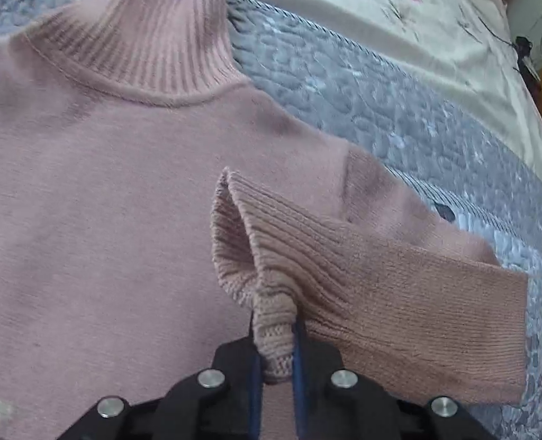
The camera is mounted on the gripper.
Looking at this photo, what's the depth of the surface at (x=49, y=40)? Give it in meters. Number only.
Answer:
0.16
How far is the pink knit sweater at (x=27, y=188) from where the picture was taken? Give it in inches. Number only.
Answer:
6
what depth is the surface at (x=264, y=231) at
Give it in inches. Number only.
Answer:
5
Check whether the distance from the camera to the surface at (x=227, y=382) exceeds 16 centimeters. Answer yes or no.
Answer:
No
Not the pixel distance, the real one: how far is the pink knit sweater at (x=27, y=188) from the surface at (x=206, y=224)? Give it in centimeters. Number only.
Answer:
11
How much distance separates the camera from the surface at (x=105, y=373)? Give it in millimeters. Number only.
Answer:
133
